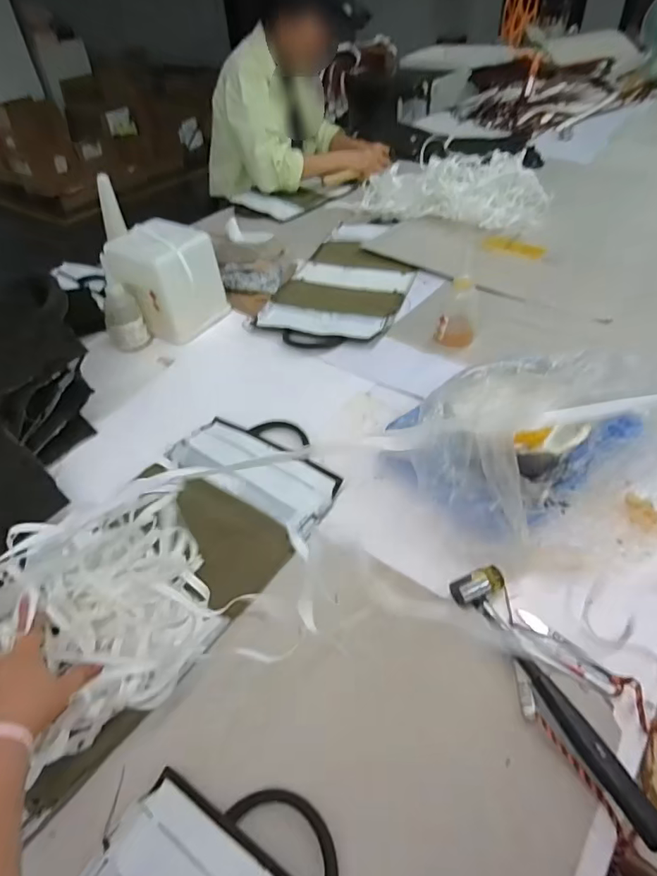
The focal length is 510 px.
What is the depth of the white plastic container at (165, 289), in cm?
90.4
